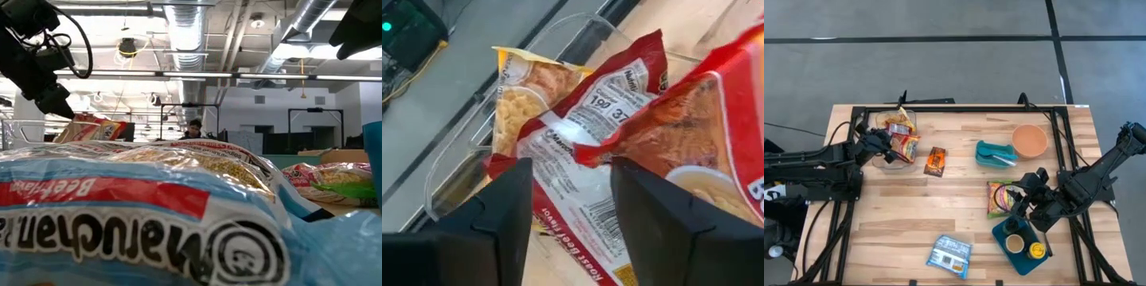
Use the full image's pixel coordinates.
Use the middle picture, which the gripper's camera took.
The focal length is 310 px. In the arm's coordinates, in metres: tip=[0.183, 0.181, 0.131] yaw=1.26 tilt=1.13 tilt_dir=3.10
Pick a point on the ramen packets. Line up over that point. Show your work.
Ramen packets: at (699, 124)
Going straight down, the gripper lands at: (670, 268)
Gap right in the image ≈ 0.043 m
Gap up in the image ≈ 0.016 m
Image right, in the arm's axes = (cos(yaw), sin(yaw)) = (cos(1.26), sin(1.26)) = (0.306, 0.952)
Image up, in the arm's axes = (-sin(yaw), cos(yaw)) = (-0.952, 0.306)
Move = gap right · image right + gap up · image up = 0.043 · (0.306, 0.952) + 0.016 · (-0.952, 0.306) = (-0.002, 0.046) m
Goal = tip + move = (0.183, 0.181) + (-0.002, 0.046) = (0.181, 0.227) m
Distance to move = √((-0.002)² + 0.046²) = 0.046 m
Lined up already (within 0.02 m)? 0.046 ≥ 0.02, so no
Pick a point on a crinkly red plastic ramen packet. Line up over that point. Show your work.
Crinkly red plastic ramen packet: at (642, 124)
Going straight down, the gripper lands at: (670, 268)
Gap right in the image ≈ 0.024 m (measured in the arm's xy plane; from this camera angle, the point appears left of the landing spot)
Gap up in the image ≈ 0.017 m
Image right, in the arm's axes = (cos(yaw), sin(yaw)) = (cos(1.26), sin(1.26)) = (0.306, 0.952)
Image up, in the arm's axes = (-sin(yaw), cos(yaw)) = (-0.952, 0.306)
Move = gap right · image right + gap up · image up = 0.024 · (0.306, 0.952) + 0.017 · (-0.952, 0.306) = (-0.009, 0.028) m
Goal = tip + move = (0.183, 0.181) + (-0.009, 0.028) = (0.174, 0.209) m
Distance to move = √((-0.009)² + 0.028²) = 0.029 m
Lined up already (within 0.02 m)? 0.029 ≥ 0.02, so no
